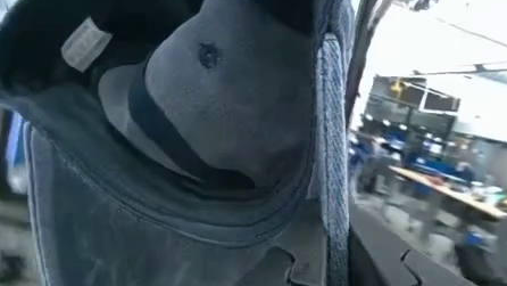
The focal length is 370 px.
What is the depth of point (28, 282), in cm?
196.2
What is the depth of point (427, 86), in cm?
473.8
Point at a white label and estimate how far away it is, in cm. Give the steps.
Pixel: (85, 47)
Edges: (67, 64), (99, 29)
Span in the image = √((99 - 67)² + (64 - 29)²) = 47 px
Physical span ≈ 2.4 cm
Distance from the camera = focal length × physical span / span in the image = 370 × 2.4 / 47 = 18.9 cm
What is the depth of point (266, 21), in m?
0.15
